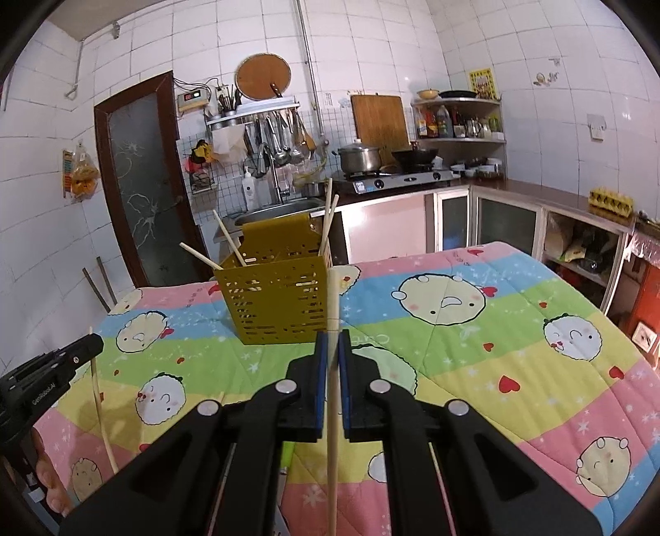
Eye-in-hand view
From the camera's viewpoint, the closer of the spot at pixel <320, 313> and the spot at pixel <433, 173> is the spot at pixel <320, 313>.
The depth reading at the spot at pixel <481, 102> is 1.36 m.
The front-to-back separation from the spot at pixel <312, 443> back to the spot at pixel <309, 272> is 0.10 m.
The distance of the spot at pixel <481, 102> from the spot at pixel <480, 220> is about 0.97 m.
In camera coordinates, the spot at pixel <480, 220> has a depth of 1.43 m.
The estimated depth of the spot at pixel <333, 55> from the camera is 1.34 m.
